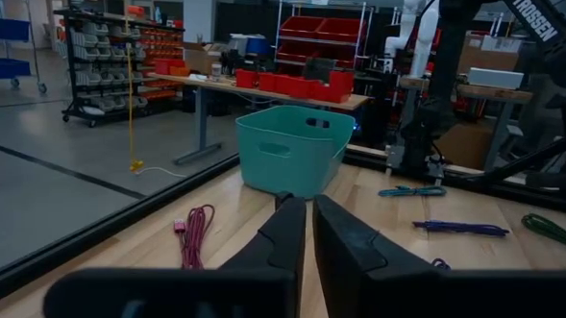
1. Tell me how much more distant the spot at pixel <84, 177> is than the spot at pixel <470, 84>. Tell me briefly.
Something like 0.45 metres.
2. What's the depth to the spot at pixel <320, 241>? Tell me briefly.
Roughly 0.09 metres from the viewpoint.
3. If I'm looking through this camera, how far away is the spot at pixel <481, 160>? Tell me briefly.
2.09 metres or so.
4. Depth estimate for the spot at pixel <345, 8>, please. Answer in a sentence.
That's 4.06 metres.
5. Say the depth of the spot at pixel <530, 137>. Answer in a sentence.
The spot at pixel <530, 137> sits about 2.44 metres away.
